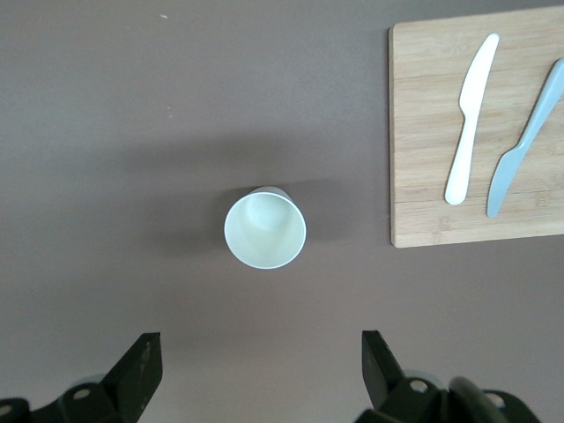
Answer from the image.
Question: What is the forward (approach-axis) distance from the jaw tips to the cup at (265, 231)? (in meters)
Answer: Looks like 0.229 m.

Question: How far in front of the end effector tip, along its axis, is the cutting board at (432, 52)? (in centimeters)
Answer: The cutting board at (432, 52): 20.1 cm.

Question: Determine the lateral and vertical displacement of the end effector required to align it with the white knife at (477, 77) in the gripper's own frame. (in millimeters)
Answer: Go 211 mm to the right and 177 mm up.

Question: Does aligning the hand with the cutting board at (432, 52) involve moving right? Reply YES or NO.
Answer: YES.

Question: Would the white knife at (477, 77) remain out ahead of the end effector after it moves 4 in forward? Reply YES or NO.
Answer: YES.

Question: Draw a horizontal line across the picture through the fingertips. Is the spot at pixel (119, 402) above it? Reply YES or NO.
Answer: NO.

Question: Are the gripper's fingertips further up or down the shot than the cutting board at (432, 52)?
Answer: In the shot, the gripper's fingertips appear further down.

